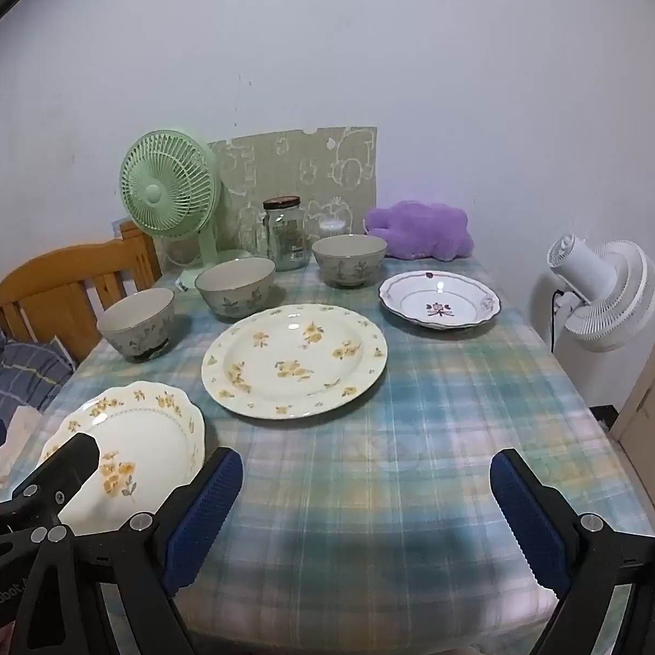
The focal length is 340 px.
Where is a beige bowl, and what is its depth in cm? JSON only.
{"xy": [348, 258], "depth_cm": 48.3}
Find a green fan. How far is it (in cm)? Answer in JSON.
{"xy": [171, 180], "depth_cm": 41.4}
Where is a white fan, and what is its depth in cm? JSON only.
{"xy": [613, 283], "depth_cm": 56.7}
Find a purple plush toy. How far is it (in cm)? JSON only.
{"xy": [415, 229], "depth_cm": 62.5}
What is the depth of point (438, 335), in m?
0.43
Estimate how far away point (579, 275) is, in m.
0.58
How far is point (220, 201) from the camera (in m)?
0.64
